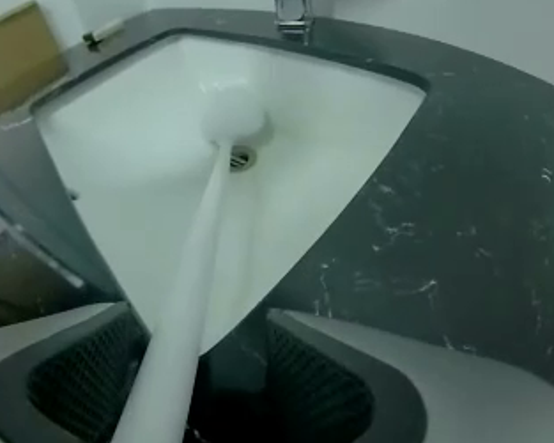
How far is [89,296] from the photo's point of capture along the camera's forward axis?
13.1 centimetres

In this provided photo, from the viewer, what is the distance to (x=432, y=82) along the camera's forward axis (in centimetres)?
23.4

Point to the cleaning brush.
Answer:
(188, 250)

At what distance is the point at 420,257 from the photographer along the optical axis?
5.30 inches

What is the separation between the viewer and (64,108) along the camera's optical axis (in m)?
0.318

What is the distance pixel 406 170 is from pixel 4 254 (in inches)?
11.38

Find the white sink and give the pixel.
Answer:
[151,130]

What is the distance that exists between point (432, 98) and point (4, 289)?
368 mm

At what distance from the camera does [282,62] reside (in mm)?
332

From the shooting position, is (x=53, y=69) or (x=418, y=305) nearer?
(x=418, y=305)

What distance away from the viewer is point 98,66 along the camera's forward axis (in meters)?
0.344

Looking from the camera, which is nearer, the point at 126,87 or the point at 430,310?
the point at 430,310

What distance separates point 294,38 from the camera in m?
0.316

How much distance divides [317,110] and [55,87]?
42.6 centimetres

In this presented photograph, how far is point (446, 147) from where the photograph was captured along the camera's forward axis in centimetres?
18.1

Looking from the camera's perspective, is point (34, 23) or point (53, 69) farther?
point (34, 23)

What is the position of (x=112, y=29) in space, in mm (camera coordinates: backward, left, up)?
(-442, 366, 449)

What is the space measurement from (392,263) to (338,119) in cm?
24.5

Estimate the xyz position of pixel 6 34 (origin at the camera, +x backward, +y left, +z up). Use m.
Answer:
(-0.460, 0.890, 0.619)
